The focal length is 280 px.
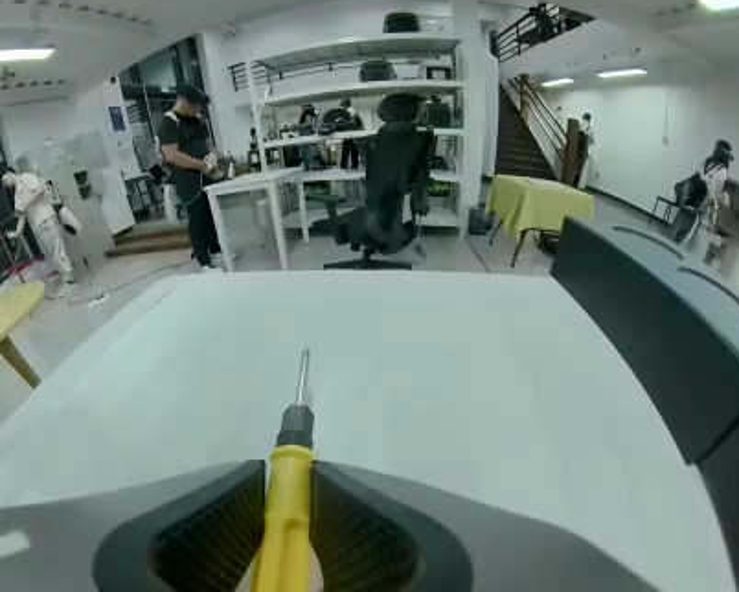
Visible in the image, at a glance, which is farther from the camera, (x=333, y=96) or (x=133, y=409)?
(x=333, y=96)

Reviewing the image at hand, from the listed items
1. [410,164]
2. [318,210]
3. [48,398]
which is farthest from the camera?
[318,210]

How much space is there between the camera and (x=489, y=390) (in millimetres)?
175

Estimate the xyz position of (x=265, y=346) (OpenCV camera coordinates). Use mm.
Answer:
(-80, 39, 203)

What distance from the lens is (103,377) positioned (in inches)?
6.15

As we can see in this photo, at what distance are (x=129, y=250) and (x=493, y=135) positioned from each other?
593.0 centimetres

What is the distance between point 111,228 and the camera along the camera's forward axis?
3.128 m

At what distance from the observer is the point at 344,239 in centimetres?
168.4

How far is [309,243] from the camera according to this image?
282.6 cm

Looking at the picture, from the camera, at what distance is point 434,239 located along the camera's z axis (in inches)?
113.36

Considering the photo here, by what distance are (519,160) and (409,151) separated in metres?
4.650

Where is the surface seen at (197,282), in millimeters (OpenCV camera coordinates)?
(-207, -22, 296)

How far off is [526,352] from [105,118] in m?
6.203

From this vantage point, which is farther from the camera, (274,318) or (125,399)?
(274,318)

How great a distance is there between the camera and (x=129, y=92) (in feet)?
11.918

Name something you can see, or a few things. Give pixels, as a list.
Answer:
- handle [280, 570]
- container [681, 352]

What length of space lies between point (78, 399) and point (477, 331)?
1.086ft

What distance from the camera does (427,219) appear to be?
9.718 feet
